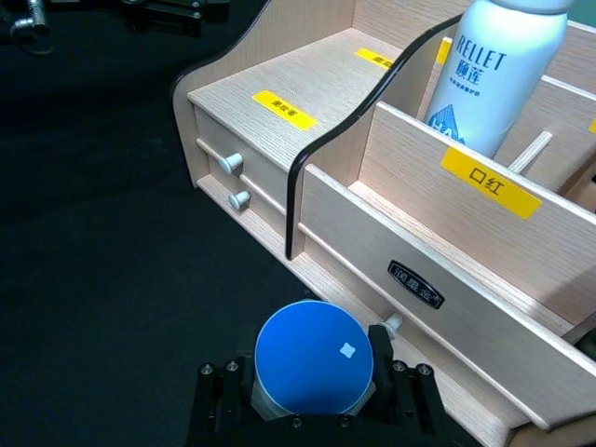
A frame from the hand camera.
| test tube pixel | No test tube visible. |
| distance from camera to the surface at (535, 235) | 18 cm. |
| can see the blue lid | True. |
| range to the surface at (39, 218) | 28 cm. |
